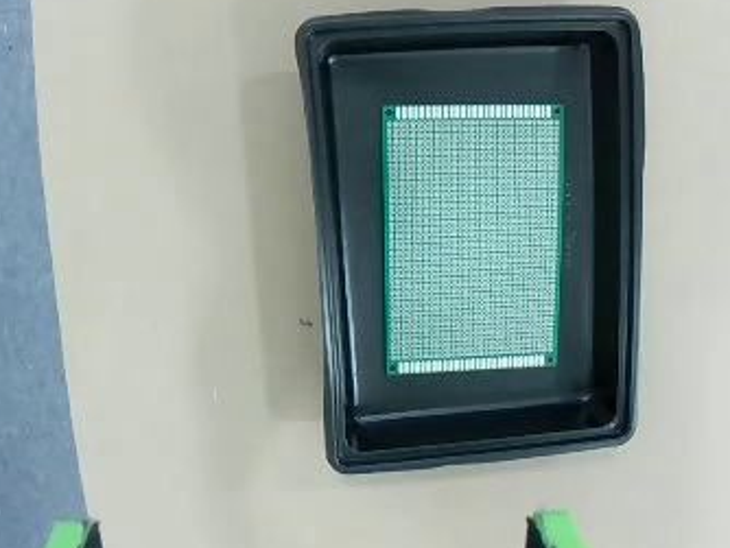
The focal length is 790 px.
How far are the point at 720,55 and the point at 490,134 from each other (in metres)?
0.12

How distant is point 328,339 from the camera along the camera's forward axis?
0.31 meters

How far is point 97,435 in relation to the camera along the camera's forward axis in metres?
0.35

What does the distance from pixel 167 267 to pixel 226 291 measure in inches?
1.11

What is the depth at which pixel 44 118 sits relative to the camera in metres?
0.32

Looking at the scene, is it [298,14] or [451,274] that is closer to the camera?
[298,14]

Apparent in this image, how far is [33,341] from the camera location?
48.80 inches

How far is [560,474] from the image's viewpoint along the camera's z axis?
1.233ft

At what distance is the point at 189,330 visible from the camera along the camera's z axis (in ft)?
1.13

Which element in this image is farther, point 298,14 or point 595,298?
point 595,298

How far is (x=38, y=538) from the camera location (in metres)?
1.33

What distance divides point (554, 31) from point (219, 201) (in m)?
0.16

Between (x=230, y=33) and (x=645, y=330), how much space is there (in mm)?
233

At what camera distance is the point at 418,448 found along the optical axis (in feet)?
1.12

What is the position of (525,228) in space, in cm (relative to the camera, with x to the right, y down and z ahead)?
(7.1, -2.0, 34.2)

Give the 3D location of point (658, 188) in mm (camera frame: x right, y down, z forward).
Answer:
(136, -39, 345)

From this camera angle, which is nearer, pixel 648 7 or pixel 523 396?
pixel 648 7

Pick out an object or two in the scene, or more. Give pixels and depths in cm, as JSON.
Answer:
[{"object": "ESD tray", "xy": [337, 284], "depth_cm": 31.3}]
